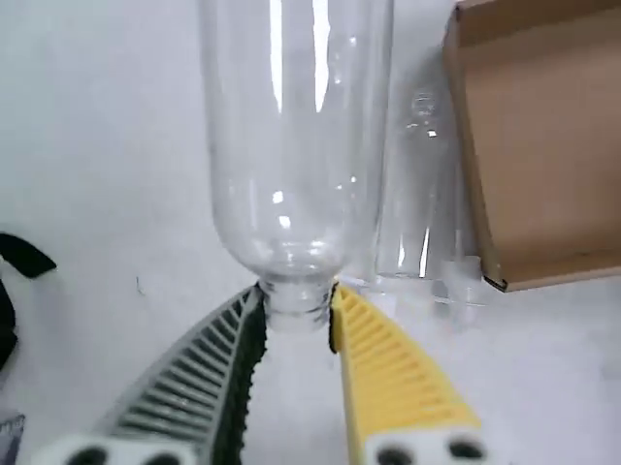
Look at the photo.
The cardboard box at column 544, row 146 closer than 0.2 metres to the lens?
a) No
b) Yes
a
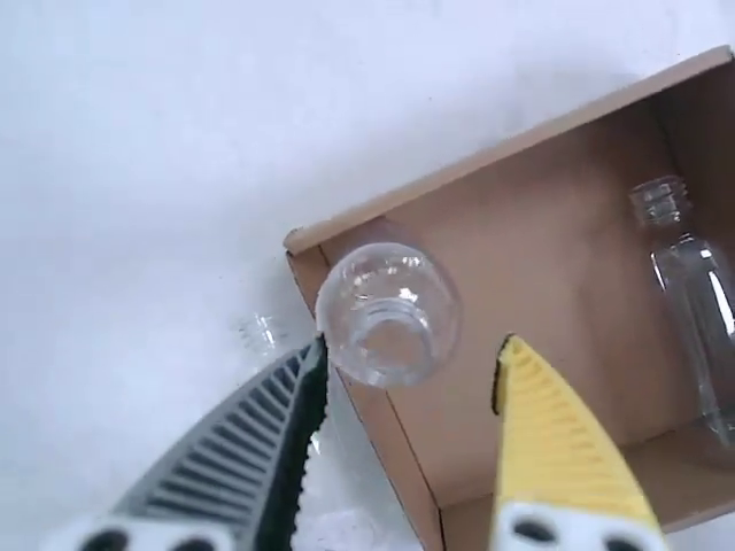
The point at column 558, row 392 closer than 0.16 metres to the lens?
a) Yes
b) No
a
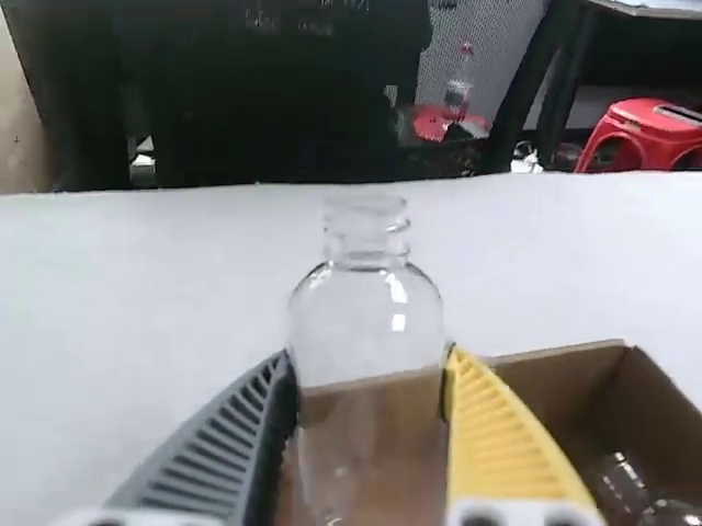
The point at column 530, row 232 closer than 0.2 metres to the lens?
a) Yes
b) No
b
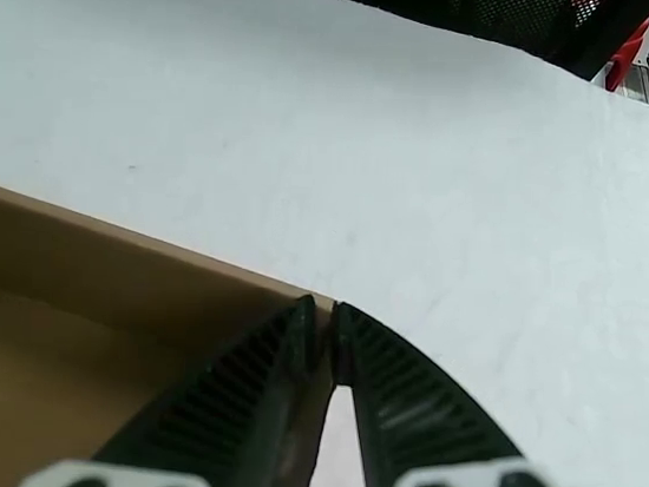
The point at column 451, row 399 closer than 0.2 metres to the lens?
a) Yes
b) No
a
